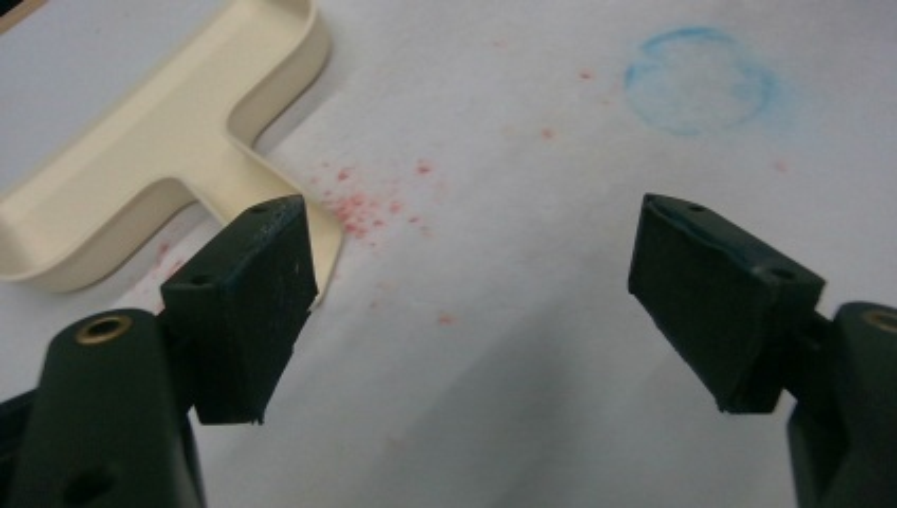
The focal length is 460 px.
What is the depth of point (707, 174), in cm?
14.0
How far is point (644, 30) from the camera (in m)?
0.172
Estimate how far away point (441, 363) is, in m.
0.135
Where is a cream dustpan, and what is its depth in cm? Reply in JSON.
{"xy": [163, 155], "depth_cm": 20.9}
